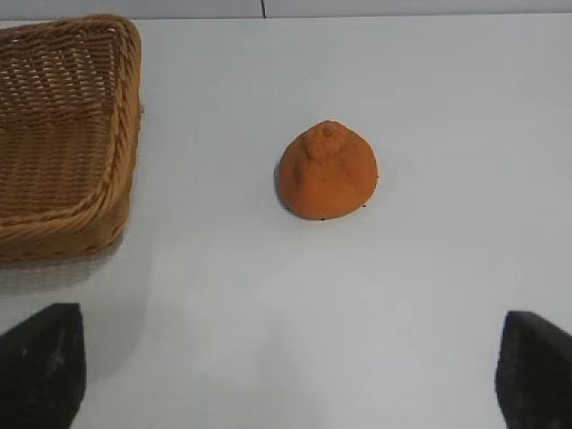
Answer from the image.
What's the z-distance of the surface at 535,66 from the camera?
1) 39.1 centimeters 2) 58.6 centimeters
2

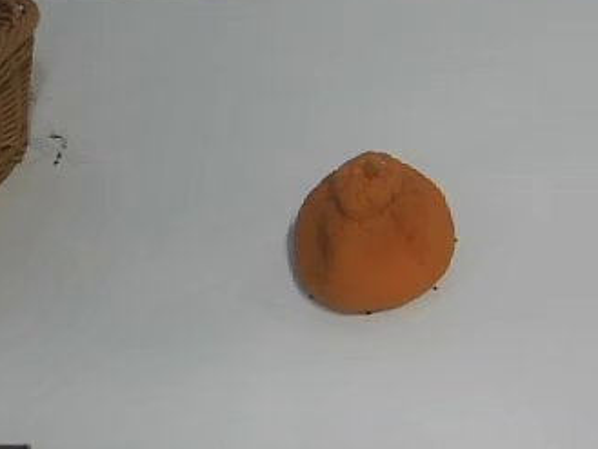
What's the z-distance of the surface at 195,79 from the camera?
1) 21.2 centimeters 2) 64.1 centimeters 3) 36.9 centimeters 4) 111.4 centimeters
2

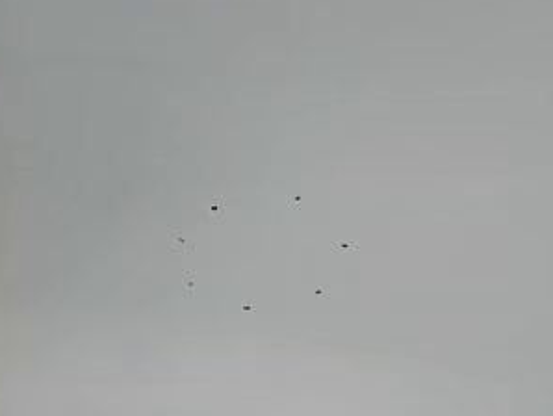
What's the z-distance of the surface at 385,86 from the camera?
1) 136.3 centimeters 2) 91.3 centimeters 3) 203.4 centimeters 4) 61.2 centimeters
4

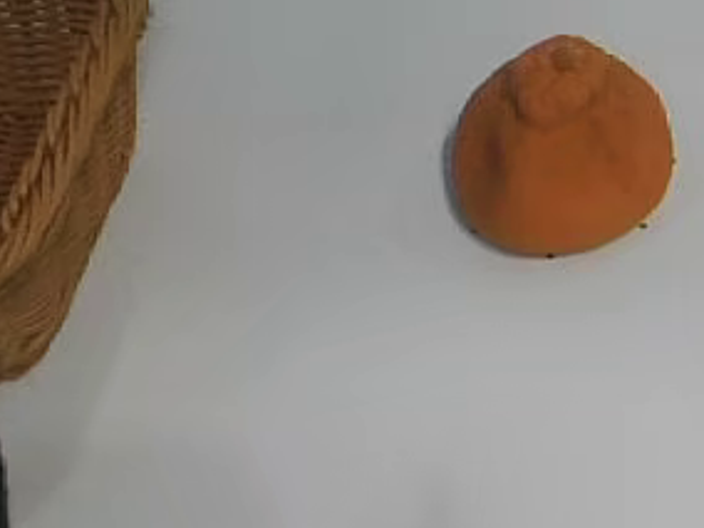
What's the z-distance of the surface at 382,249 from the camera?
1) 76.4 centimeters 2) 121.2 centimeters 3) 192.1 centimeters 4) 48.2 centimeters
4

